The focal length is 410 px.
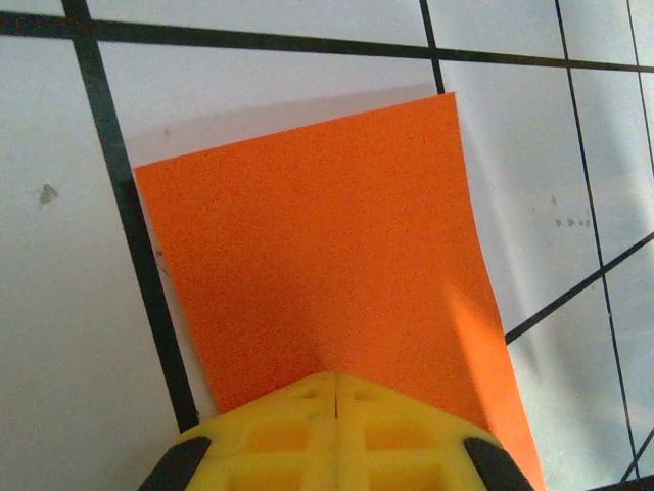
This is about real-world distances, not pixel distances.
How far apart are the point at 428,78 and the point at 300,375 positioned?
0.318ft

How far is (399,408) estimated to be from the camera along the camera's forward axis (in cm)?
7.4

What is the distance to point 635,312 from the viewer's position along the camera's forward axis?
21.7cm

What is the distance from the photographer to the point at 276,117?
0.306 feet

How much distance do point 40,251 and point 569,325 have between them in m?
0.188

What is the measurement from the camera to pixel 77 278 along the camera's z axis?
0.225ft

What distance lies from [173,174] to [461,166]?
9.2 cm

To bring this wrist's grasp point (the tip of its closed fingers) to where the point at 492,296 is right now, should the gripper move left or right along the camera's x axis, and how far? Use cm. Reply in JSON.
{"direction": "right", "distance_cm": 5.5}

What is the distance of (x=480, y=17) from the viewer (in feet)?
0.479

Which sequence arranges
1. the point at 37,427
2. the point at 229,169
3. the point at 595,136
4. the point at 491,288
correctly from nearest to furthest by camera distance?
the point at 37,427
the point at 229,169
the point at 491,288
the point at 595,136

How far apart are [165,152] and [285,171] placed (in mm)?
27

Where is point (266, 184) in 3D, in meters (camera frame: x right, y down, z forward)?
(-0.013, -0.014, 0.090)

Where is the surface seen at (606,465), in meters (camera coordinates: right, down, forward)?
(0.130, 0.100, 0.185)

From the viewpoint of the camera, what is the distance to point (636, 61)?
24.2cm

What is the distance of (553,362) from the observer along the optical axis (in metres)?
0.162

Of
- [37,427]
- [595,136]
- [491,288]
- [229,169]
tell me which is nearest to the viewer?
[37,427]

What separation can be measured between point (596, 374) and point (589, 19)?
176mm

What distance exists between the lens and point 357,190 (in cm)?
10.5

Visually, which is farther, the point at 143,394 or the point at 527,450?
the point at 527,450

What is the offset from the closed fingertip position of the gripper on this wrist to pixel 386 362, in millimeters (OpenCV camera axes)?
(15, -4, 14)

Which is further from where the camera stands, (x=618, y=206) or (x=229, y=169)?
(x=618, y=206)

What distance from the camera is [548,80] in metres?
0.174

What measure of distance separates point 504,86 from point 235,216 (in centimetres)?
12.3

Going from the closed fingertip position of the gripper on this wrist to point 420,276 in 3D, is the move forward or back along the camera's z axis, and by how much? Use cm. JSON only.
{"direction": "forward", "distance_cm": 2.4}

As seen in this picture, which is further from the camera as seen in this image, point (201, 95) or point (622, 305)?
point (622, 305)

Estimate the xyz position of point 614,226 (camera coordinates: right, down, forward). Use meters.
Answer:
(0.150, -0.011, 0.208)

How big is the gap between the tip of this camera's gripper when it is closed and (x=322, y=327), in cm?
1.6
